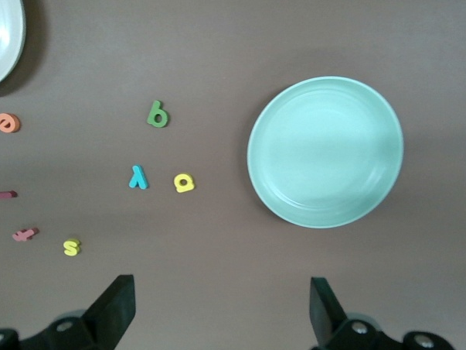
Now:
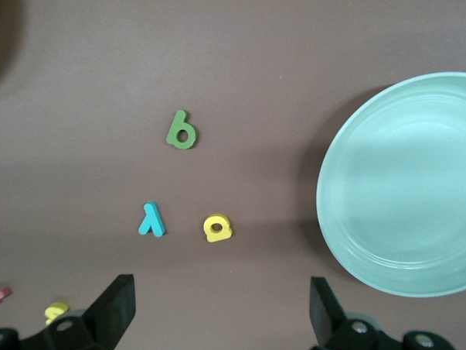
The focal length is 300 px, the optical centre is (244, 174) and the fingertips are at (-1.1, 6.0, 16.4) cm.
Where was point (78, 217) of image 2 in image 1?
[86, 176]
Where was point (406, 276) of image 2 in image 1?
[318, 215]
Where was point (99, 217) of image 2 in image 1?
[101, 176]
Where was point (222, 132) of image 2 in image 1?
[186, 115]
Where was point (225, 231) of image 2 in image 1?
[189, 185]
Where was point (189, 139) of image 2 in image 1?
[163, 120]
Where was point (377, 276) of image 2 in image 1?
[296, 216]
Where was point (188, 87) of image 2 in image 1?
[161, 84]
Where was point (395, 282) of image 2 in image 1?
[310, 219]
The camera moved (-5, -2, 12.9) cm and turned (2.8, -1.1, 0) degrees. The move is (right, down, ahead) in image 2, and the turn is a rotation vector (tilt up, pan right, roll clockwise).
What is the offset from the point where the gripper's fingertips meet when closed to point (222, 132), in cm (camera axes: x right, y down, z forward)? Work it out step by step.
Same point in image 1: (186, 115)
Lens distortion: small
With the camera's turn undone = (186, 115) rotated by (-2.8, 1.1, 0) degrees = (192, 130)
Parallax in x = 192 − 222 = -30 px
Pixels from centre = 192 − 244 = -52 px
Depth = (focal length × move right − pixels from centre × move ahead) ÷ parallax = (300 × (-5) − (-52) × 12.9) ÷ (-30) = (-1500 − (-670.8)) ÷ (-30) = -829.2 ÷ (-30) = 27.6 cm
Right of the camera = (x − centre x) × depth ÷ focal length = (222 − 244) × 27.6 ÷ 300 = -2.0 cm
Down from the camera = (y − centre y) × depth ÷ focal length = (132 − 174) × 27.6 ÷ 300 = -3.9 cm
Offset = (right, down, depth) − fingertips = (-2.0, -3.9, 27.6) − (-1.1, 6.0, 16.4) = (-0.9, -9.9, 11.2) cm
Would closing now pinch that exact spot? no
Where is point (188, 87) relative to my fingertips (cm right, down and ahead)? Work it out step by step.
Same point in image 1: (161, 84)
Lens distortion: small
With the camera's turn undone = (161, 84) rotated by (-2.8, 1.1, 0) degrees = (168, 100)
Parallax in x = 168 − 188 = -20 px
Pixels from centre = 168 − 244 = -76 px
Depth = (focal length × move right − pixels from centre × move ahead) ÷ parallax = (300 × (-5) − (-76) × 12.9) ÷ (-20) = (-1500 − (-980.4)) ÷ (-20) = -519.6 ÷ (-20) = 26.0 cm
Right of the camera = (x − centre x) × depth ÷ focal length = (188 − 244) × 26.0 ÷ 300 = -4.9 cm
Down from the camera = (y − centre y) × depth ÷ focal length = (87 − 174) × 26.0 ÷ 300 = -7.5 cm
Offset = (right, down, depth) − fingertips = (-4.9, -7.5, 26.0) − (-1.1, 6.0, 16.4) = (-3.8, -13.5, 9.6) cm
Would closing now pinch that exact spot? no
